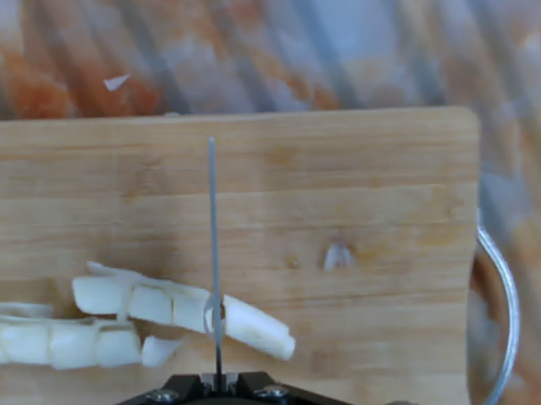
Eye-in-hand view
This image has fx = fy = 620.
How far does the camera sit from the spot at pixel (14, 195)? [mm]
301
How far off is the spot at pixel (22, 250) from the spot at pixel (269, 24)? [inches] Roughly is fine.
7
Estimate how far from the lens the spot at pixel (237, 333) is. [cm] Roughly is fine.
31
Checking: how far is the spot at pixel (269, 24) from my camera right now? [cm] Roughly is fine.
33
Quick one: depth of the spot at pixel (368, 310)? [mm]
328
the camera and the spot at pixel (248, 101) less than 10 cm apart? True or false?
False
